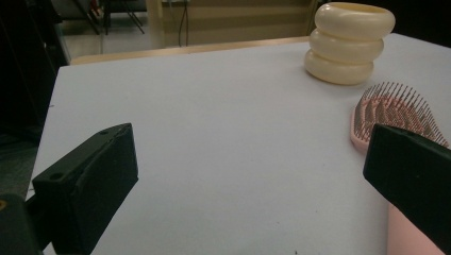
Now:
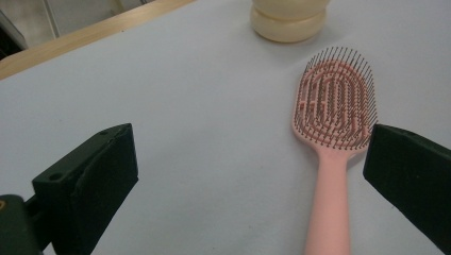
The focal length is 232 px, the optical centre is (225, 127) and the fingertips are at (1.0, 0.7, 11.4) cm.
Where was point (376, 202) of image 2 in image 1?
out of view
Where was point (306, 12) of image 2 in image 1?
[358, 58]
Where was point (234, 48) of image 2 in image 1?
[288, 81]
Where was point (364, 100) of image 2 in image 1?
[425, 124]
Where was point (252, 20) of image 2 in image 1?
[306, 63]
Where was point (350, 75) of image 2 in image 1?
[408, 105]
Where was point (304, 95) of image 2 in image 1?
[362, 117]
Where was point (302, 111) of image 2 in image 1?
[361, 129]
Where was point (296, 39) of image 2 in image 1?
[346, 82]
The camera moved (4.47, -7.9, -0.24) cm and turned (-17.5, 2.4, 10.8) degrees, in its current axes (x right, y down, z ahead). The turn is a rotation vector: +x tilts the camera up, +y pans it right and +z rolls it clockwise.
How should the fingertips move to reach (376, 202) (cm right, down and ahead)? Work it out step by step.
Match in image 1: out of view, so can't triangulate
Depth by eye ≈ 18.7 cm
Right of the camera = (x − centre x) × depth ÷ focal length = (376 − 225) × 18.7 ÷ 232 = 12.2 cm
Down from the camera = (y − centre y) × depth ÷ focal length = (202 − 127) × 18.7 ÷ 232 = 6.0 cm
From the fingertips = (right, down, depth) − fingertips = (12.2, 6.0, 18.7) − (1.0, 0.7, 11.4) = (11.2, 5.3, 7.3) cm
Is that point where the fingertips would close? no
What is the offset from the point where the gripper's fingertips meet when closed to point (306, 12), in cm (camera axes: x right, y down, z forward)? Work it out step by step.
Match in image 1: (358, 58)
Lens distortion: small
With the camera's turn undone = (358, 58) rotated by (17.5, -2.4, -10.8) degrees = (342, -55)
Disparity in y = -55 − 12 = -67 px
Pixels from centre = -55 − 127 = -182 px
Depth = (focal length × move down − pixels from centre × move ahead) ÷ disparity = (232 × (-7.9) − (-182) × (-0.24)) ÷ (-67) = (-1832.8 − 43.68) ÷ (-67) = -1876.48 ÷ (-67) = 28.0 cm
Right of the camera ≈ 9.9 cm
Down from the camera ≈ -14.2 cm
From the fingertips = (right, down, depth) − fingertips = (9.9, -14.2, 28.0) − (1.0, 0.7, 11.4) = (8.9, -14.9, 16.6) cm
Is that point where the fingertips would close? no
